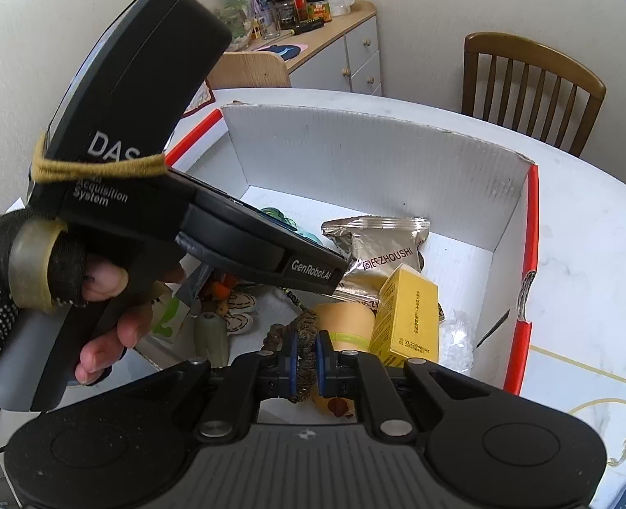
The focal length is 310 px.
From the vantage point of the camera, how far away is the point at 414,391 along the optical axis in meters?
0.077

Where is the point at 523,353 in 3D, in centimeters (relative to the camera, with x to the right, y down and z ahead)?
(9.2, 4.2, 10.6)

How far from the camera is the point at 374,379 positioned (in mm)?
78

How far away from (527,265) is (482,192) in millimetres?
96

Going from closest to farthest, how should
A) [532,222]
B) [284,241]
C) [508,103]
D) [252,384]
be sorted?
[252,384] → [284,241] → [532,222] → [508,103]

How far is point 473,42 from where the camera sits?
610mm

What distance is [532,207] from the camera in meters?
0.148

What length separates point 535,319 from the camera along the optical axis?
0.683 ft

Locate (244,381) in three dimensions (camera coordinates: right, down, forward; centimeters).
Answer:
(-1.8, 3.3, 7.4)

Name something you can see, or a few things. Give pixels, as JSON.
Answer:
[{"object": "braided brown cord", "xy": [305, 340]}]

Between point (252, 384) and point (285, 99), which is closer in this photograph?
point (252, 384)

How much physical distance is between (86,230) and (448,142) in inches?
8.52

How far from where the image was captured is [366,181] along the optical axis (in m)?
0.263

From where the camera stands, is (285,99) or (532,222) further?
(285,99)

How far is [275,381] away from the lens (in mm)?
87

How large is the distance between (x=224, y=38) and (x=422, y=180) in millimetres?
195

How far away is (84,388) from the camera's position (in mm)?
231

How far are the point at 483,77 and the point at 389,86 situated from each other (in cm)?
37.4
